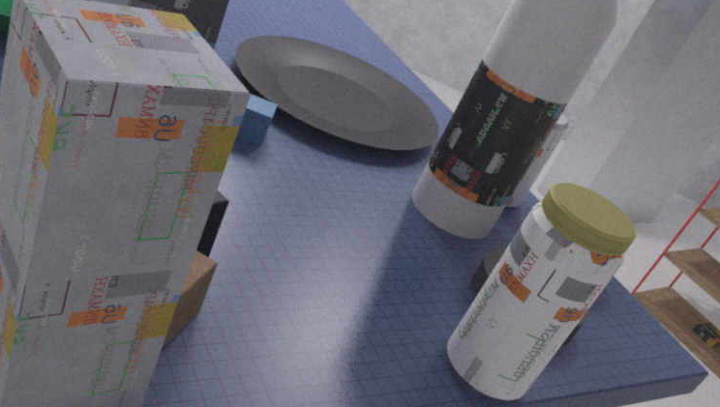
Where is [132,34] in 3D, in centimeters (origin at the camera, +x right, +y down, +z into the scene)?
(-9.3, -6.9, 29.1)

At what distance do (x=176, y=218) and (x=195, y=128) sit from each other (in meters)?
0.047

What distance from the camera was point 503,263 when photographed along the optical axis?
486 mm

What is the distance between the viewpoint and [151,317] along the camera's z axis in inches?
13.51

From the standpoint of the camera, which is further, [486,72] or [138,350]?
[486,72]

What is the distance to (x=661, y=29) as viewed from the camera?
2363mm

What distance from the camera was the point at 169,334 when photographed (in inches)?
16.96

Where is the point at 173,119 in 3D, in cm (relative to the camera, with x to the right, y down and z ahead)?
(-7.2, -3.3, 27.7)

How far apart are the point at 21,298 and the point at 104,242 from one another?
40 millimetres

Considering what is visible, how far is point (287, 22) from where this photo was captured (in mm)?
1004

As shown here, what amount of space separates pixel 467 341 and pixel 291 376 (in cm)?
13.1

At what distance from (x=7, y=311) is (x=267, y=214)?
0.974ft

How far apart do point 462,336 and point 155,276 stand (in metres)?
0.258

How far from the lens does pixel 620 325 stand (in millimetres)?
673

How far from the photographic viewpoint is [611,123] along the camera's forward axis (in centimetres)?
250.5

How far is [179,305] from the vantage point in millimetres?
418

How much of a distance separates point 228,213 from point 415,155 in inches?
11.59

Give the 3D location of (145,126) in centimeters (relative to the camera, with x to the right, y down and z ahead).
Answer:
(-8.2, -3.0, 27.1)

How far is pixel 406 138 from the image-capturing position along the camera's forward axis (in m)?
0.803

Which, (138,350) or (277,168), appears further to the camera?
(277,168)
